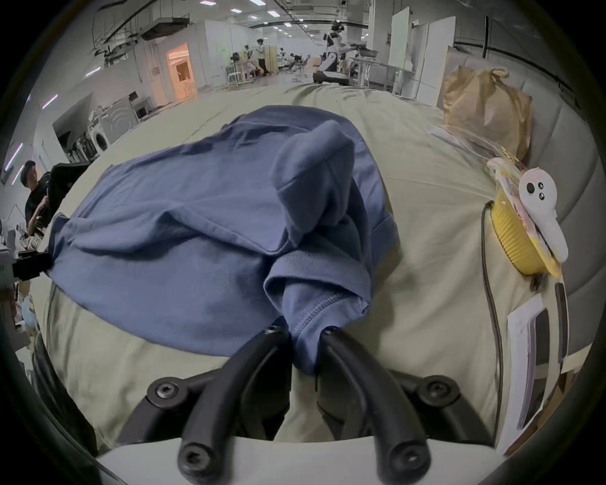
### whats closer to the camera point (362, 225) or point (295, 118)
Going with point (362, 225).

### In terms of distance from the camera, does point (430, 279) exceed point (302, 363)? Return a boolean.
True

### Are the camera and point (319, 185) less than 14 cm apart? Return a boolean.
True

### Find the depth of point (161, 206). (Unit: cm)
12.3 cm.

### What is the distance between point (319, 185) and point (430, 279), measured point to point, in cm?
That's roughly 12.1 cm.

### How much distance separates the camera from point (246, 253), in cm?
Depth: 11.5 cm.

